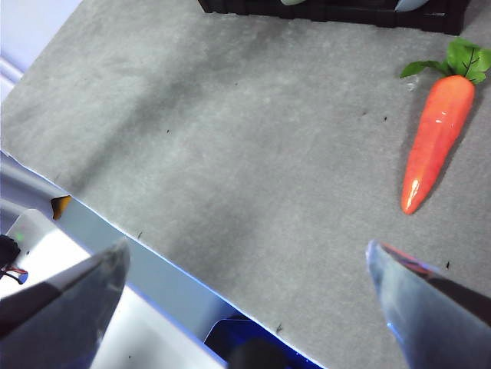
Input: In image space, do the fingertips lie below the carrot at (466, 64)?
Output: yes
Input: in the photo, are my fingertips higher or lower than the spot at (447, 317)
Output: higher
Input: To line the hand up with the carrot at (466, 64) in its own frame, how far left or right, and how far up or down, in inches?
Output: 8.4 inches to the right; 2.3 inches up
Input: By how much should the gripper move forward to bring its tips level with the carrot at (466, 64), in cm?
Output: approx. 24.9 centimetres
